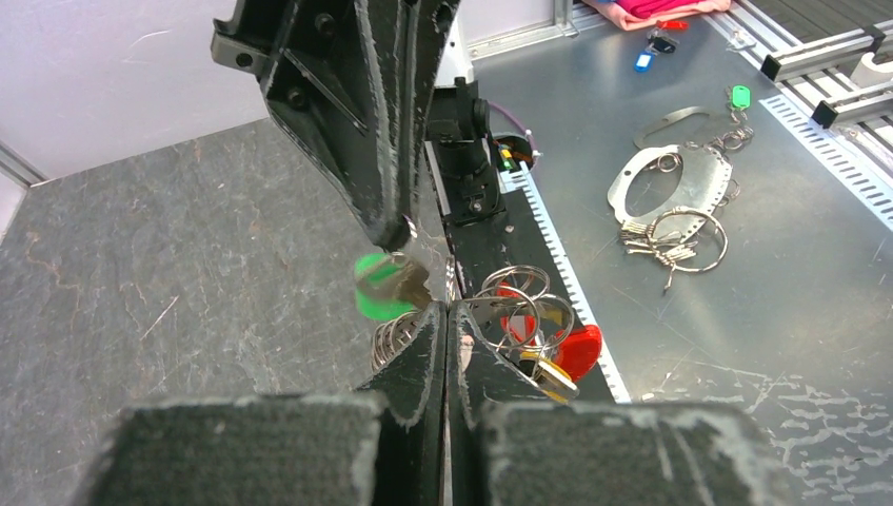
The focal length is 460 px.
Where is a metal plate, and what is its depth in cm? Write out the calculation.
Position in the image: (698, 192)
Edge pixels: (608, 193), (731, 170)
Size in the image = sqrt((731 - 608)^2 + (193 - 170)^2) = 125 px
True size ≈ 14.7 cm
Depth = focal length * true size / size in the image = 460 * 14.7 / 125 = 54.1 cm
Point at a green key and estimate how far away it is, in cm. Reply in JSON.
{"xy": [739, 92], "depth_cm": 63.8}
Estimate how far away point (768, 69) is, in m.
0.65
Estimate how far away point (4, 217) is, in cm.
76.7
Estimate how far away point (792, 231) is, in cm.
50.7
